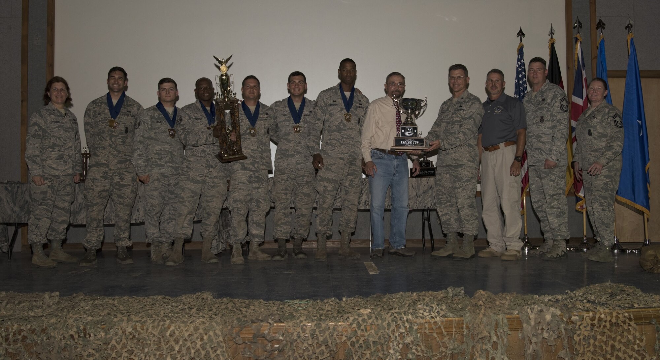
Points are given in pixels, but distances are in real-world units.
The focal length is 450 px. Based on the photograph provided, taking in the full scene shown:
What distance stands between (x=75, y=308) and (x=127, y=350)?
0.46 m

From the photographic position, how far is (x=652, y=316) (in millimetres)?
2270

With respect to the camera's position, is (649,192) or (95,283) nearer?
(95,283)

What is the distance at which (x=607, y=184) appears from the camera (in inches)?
171

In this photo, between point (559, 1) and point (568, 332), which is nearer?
point (568, 332)

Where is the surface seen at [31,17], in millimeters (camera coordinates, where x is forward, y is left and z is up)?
(5781, 3794, 2072)

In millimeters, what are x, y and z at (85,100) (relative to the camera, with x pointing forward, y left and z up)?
(5793, 3116, 1020)

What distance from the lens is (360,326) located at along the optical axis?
6.91 ft

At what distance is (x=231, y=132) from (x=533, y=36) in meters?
4.38

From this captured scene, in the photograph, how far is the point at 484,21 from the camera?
6109 millimetres

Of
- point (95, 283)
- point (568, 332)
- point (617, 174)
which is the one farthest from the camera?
point (617, 174)

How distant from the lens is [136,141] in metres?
4.39

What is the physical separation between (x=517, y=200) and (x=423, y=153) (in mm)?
1024

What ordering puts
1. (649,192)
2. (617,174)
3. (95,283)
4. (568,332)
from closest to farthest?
1. (568,332)
2. (95,283)
3. (617,174)
4. (649,192)

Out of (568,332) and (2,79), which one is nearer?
(568,332)

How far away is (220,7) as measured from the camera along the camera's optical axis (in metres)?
5.93

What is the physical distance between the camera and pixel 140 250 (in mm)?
5523

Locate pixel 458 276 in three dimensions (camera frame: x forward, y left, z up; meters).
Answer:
(3.35, -0.95, -0.71)

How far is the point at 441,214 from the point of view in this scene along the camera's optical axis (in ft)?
14.8

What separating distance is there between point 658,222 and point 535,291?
15.3ft

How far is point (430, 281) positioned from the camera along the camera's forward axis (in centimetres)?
318

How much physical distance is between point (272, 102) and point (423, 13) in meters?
2.35

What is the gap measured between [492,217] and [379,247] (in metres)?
1.15
